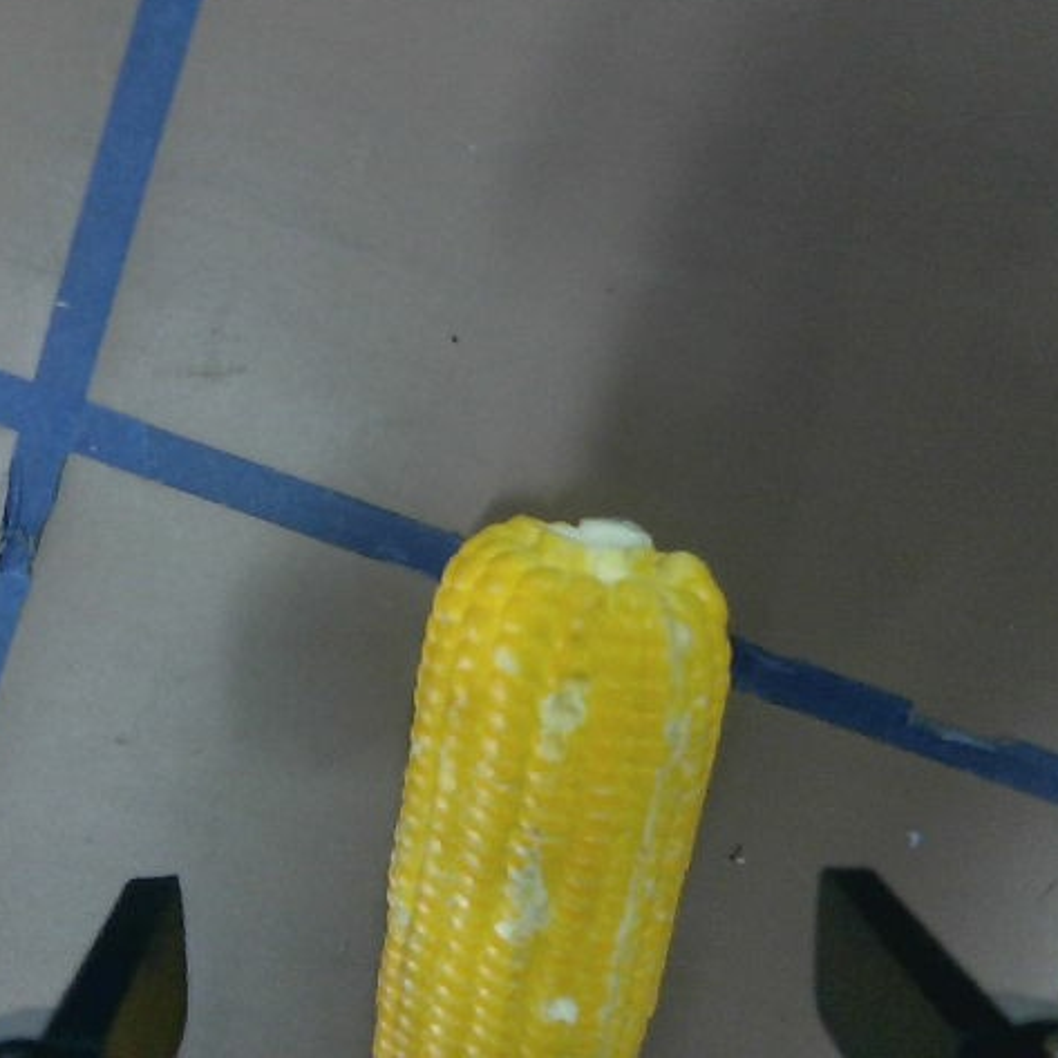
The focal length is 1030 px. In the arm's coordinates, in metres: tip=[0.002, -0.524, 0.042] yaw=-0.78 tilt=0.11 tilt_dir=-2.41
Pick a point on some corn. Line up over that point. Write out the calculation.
Corn: pixel (562, 790)
Going straight down, the gripper lands at: (489, 884)
Error right in the picture ≈ 0.011 m
Error up in the picture ≈ 0.017 m
Picture right, in the arm's axes = (cos(yaw), sin(yaw)) = (cos(-0.78), sin(-0.78)) = (0.711, -0.703)
Picture up, in the arm's axes = (-sin(yaw), cos(yaw)) = (0.703, 0.711)
Move = error right × picture right + error up × picture up = 0.011 × (0.711, -0.703) + 0.017 × (0.703, 0.711) = (0.020, 0.004) m
Goal = tip + move = (0.002, -0.524) + (0.020, 0.004) = (0.022, -0.520) m
Distance to move = √(0.020² + 0.004²) = 0.02040 m
Lined up to begin with (within 0.02 m)? 0.02040 ≥ 0.02, so no
